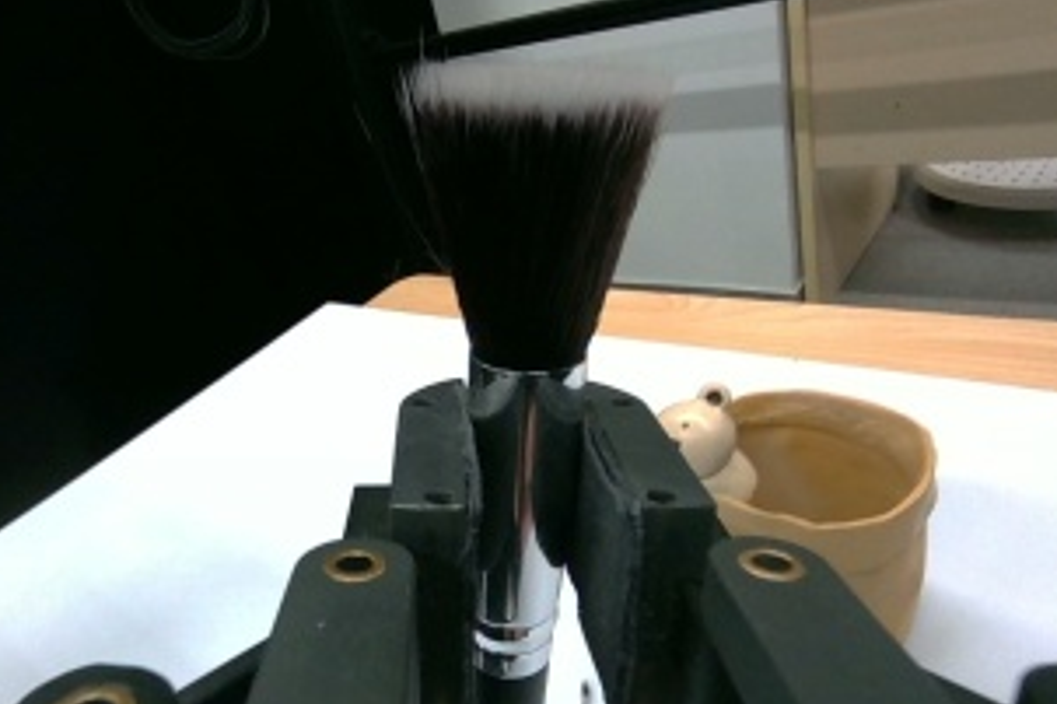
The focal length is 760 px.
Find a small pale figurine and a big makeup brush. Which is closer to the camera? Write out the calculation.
Small pale figurine: pixel (694, 422), depth ~ 23.3 cm
Big makeup brush: pixel (537, 166), depth ~ 6.8 cm
Comparison: 6.8 < 23.3
Closer to the camera: big makeup brush
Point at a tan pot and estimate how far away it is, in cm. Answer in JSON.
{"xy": [841, 453], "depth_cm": 26.7}
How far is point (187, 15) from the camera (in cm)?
137.2
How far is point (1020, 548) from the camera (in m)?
0.280
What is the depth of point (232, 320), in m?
1.529
